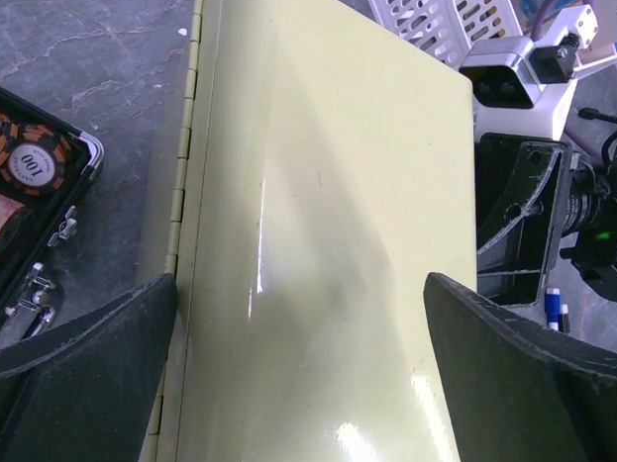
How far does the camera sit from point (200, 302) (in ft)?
0.467

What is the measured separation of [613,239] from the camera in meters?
0.320

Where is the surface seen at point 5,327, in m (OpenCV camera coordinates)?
(-0.194, 0.062, 0.271)

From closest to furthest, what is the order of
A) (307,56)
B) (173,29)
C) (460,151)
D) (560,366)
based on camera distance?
(560,366) < (307,56) < (460,151) < (173,29)

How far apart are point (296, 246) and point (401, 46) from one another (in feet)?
0.369

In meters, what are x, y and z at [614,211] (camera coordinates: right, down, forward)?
(0.222, -0.014, 0.310)

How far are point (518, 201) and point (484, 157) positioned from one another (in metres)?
0.045

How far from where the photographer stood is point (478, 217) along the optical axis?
0.903 ft

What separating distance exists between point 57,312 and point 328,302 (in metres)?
0.219

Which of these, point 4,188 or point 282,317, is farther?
point 4,188

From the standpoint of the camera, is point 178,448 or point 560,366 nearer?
point 560,366

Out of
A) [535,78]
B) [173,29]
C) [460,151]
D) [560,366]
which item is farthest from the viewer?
[173,29]

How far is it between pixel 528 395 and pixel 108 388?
88 mm

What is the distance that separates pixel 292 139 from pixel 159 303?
0.241 feet

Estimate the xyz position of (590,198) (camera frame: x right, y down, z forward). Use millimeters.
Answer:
(194, -22, 294)

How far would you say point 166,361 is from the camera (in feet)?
0.494

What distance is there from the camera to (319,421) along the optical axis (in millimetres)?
151

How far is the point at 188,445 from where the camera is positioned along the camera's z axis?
0.441 ft

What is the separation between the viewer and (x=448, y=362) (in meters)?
0.125

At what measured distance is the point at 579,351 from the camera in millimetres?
82

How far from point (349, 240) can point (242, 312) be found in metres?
0.052

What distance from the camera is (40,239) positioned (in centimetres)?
25.4

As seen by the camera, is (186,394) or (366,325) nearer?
(186,394)
